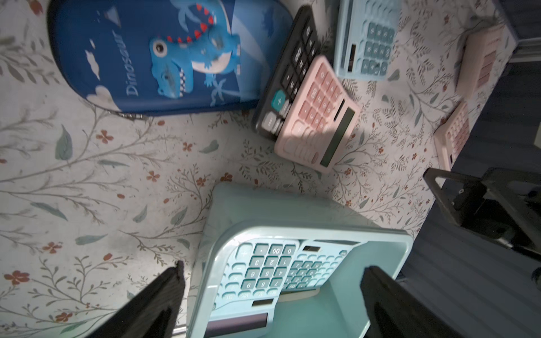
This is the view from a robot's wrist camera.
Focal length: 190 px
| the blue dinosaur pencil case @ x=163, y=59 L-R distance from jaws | Left 9.8 centimetres |
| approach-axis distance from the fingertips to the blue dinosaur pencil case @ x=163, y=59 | 13.7 centimetres |
